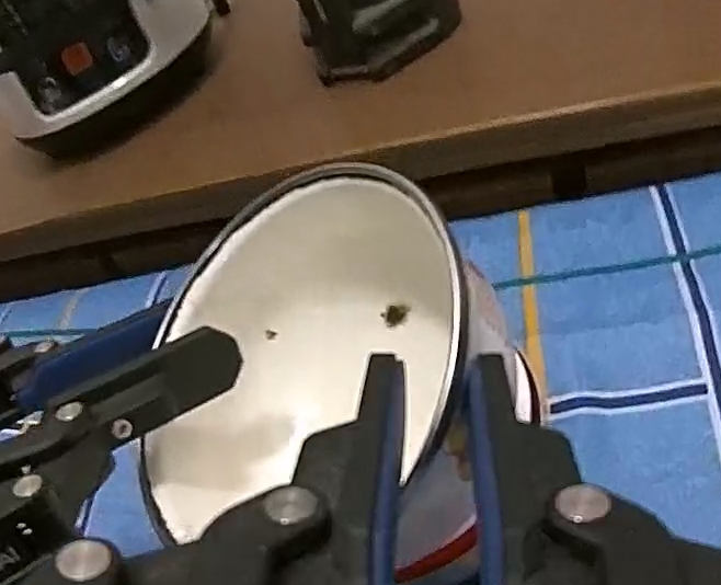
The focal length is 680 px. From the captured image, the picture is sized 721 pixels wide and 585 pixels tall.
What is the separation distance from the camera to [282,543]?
78 mm

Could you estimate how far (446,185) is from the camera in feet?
1.31

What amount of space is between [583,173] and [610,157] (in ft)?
0.07

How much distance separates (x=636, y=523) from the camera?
76mm

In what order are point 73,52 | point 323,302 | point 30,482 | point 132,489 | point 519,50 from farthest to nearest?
point 73,52 > point 519,50 > point 132,489 > point 323,302 > point 30,482

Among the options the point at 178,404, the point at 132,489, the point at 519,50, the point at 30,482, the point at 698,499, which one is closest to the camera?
the point at 30,482

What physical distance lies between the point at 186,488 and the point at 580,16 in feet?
1.31

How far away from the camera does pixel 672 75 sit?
34.0 cm

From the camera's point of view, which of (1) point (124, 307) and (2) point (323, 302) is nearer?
(2) point (323, 302)

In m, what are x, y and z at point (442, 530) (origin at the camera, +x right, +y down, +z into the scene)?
(0.016, 0.050, 0.132)

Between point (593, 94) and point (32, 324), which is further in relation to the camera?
point (32, 324)

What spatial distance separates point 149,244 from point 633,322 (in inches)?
13.27

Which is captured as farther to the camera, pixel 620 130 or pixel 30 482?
pixel 620 130

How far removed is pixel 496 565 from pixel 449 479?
51 millimetres

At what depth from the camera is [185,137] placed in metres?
0.48

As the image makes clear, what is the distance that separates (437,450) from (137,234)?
399mm

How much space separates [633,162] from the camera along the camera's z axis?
1.206 feet

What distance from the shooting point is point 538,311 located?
321 mm

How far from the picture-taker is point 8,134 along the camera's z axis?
65.0 cm

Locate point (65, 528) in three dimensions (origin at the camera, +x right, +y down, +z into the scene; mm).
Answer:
(-62, 50, 124)

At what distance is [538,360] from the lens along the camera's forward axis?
302 mm

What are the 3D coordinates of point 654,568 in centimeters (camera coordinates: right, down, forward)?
(3.3, 3.3, 6.8)
